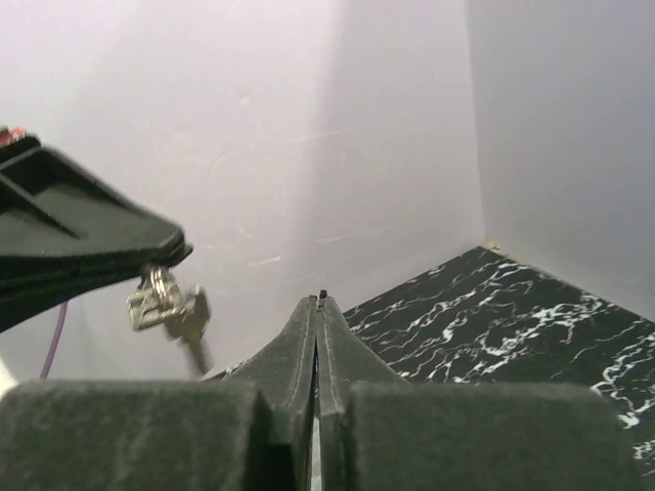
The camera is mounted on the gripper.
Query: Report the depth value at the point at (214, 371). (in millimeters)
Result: That's 792 millimeters.
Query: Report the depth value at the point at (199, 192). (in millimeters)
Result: That's 698 millimeters.
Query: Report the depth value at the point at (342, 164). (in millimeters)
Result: That's 780 millimeters.
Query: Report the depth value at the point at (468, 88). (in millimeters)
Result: That's 831 millimeters.
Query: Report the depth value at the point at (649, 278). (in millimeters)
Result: That's 653 millimeters.
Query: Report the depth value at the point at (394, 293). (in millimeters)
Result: That's 855 millimeters.
